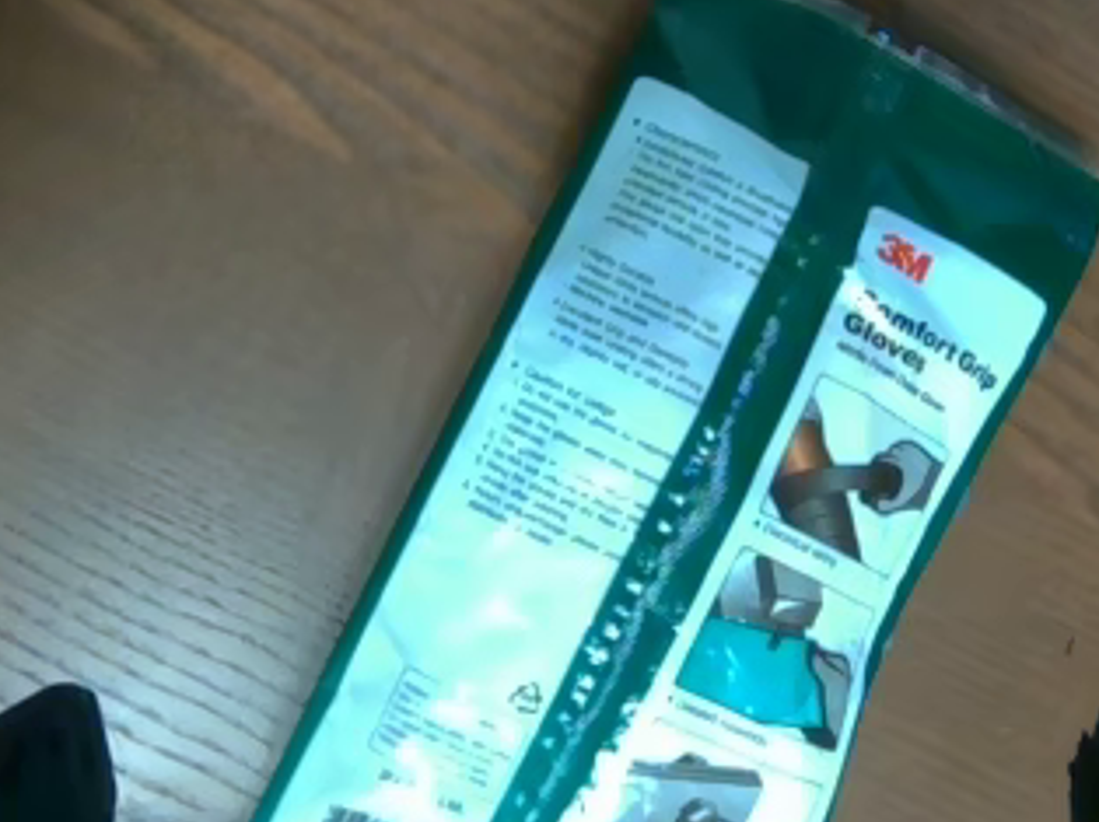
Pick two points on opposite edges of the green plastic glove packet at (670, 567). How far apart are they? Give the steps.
Physical size ≈ 12.8 cm
Endpoints: (434, 453), (876, 666)
Size in the image = √((876 − 434)² + (666 − 453)²) = 491 px
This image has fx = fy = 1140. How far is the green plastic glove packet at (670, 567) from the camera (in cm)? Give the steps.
Depth = focal length × physical size ÷ size in the image = 1140 × 12.8 ÷ 491 = 29.7 cm
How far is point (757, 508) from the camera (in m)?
0.283
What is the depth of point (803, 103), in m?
0.293
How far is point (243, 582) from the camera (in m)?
0.315
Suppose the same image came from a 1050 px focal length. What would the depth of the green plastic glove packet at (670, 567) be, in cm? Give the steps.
Depth = focal length × physical size ÷ size in the image = 1050 × 12.8 ÷ 491 = 27.4 cm
